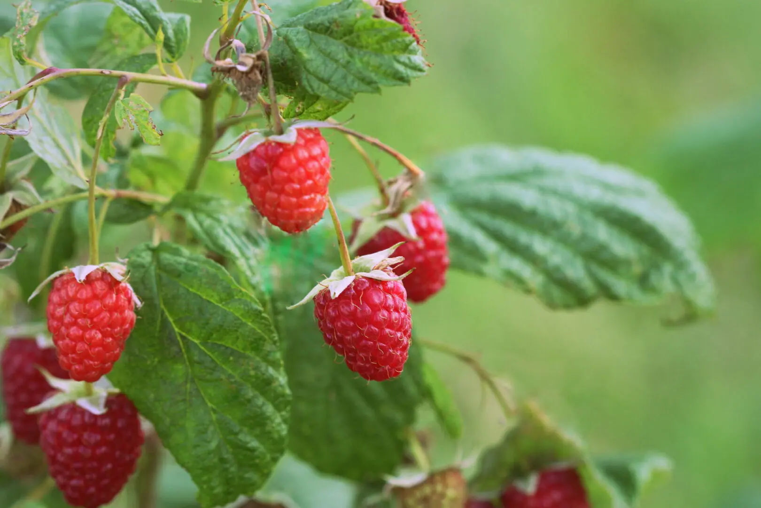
In this image, is the raspberry near (89, 323) narrower than 3.1 centimetres? Write 1 for yes and 0 for no. -> 1
Tell me the width of the unripe raspberry near (288, 179) in the real world. (in cm) Number only. -> 1.7
How far is the white sepal near (360, 271) away from the green stem near (95, 166) in cm? Number only. -> 5.6
Can you tell how far the unripe raspberry near (288, 179) is from the camera in cm? Number only. -> 23.3
Tell me the actual length of the green stem near (95, 166). (in cm) Number only. -> 3.7
Give me a length estimate for the white sepal near (360, 271). (in cm) Number only. -> 2.5
